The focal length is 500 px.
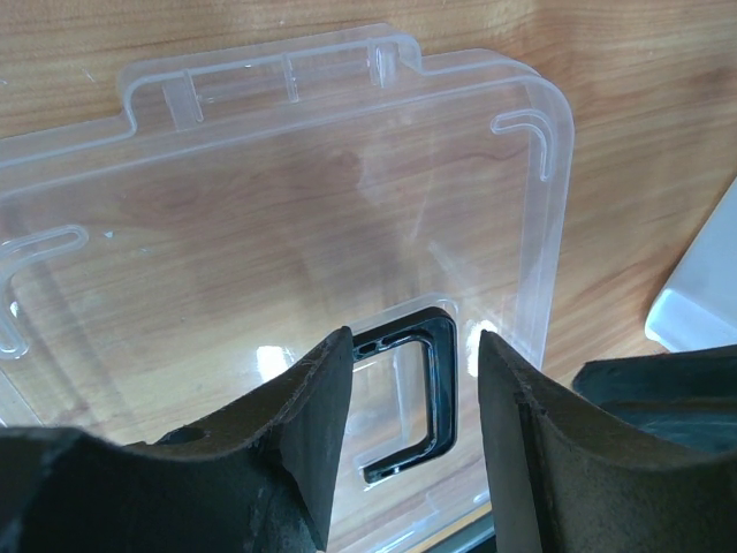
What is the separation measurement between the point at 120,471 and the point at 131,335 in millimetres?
117

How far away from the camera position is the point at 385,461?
20.1 centimetres

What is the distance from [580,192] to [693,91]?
6.6 cm

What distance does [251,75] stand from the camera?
124 millimetres

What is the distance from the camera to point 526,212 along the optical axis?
0.190 metres

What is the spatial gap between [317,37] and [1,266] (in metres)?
0.092

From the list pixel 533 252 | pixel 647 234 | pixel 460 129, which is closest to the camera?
pixel 460 129

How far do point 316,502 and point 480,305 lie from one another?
0.420 feet

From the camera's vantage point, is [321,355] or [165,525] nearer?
[165,525]

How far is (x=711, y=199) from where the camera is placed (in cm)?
24.7

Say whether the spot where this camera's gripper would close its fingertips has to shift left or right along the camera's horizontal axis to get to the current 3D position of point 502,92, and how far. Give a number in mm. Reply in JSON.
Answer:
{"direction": "right", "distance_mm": 30}

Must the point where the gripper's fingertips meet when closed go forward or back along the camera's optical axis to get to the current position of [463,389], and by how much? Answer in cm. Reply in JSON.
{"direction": "forward", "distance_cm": 8.4}

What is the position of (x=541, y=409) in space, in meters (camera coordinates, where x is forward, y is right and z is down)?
(0.084, 0.030, 0.023)

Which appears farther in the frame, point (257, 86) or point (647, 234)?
point (647, 234)

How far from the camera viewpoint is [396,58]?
0.136 m

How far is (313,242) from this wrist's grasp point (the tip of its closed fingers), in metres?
0.042

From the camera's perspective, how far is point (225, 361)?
0.164 m

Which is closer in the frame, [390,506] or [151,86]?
[151,86]

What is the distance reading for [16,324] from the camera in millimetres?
131

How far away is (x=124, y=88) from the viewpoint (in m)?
0.114

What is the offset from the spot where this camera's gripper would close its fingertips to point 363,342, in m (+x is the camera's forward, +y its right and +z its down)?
(0.011, -0.015, 0.002)

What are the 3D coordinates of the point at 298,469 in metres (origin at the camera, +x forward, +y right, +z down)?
(0.082, -0.011, 0.031)

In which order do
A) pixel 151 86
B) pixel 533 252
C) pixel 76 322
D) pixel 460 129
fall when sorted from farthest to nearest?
pixel 533 252 > pixel 460 129 > pixel 76 322 > pixel 151 86

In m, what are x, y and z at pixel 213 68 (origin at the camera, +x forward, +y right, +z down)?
(0.119, -0.036, -0.048)

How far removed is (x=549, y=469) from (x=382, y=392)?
0.463ft

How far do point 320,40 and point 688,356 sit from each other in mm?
147

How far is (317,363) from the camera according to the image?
112mm
